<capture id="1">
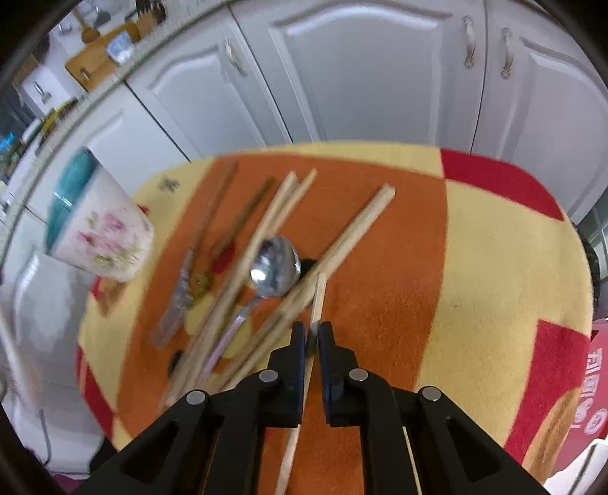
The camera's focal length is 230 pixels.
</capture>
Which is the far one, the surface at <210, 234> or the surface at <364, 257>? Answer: surface at <210, 234>
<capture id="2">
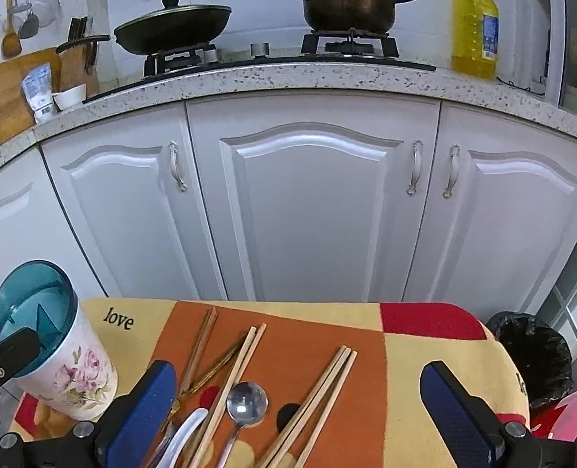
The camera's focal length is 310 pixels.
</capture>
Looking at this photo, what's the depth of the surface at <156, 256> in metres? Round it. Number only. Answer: 0.75
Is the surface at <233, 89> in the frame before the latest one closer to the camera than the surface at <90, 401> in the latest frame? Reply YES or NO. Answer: NO
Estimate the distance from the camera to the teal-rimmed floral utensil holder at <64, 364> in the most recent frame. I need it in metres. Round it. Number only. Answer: 0.20
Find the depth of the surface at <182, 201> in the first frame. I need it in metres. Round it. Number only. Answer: 0.25
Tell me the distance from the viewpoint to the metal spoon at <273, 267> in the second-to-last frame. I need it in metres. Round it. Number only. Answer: 0.15
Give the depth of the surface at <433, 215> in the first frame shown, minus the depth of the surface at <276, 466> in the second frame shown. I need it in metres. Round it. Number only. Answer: -0.05
